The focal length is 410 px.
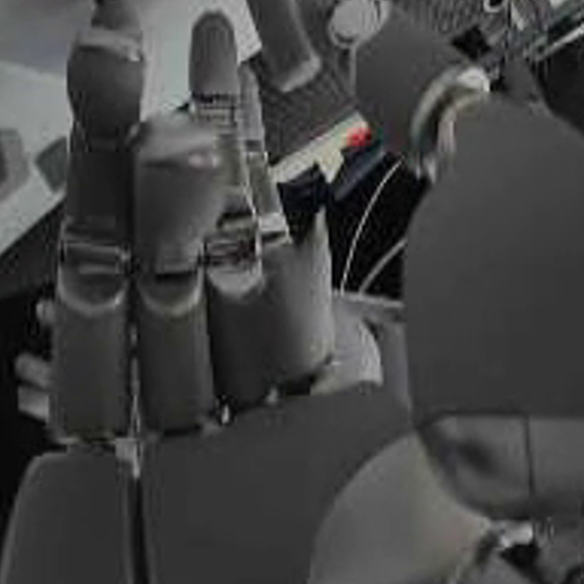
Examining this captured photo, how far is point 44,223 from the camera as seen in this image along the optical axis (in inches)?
11.42

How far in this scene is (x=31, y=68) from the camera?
0.379ft

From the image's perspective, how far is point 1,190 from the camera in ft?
0.442

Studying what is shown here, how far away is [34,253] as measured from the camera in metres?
0.357

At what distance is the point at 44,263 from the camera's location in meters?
0.407

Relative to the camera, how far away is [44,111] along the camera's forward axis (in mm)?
144

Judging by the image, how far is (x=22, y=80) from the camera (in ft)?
0.395

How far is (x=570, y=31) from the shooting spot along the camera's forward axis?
0.917 m

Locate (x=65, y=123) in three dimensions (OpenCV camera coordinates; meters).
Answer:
(-0.103, -0.054, 0.161)

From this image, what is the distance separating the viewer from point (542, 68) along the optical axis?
0.937m
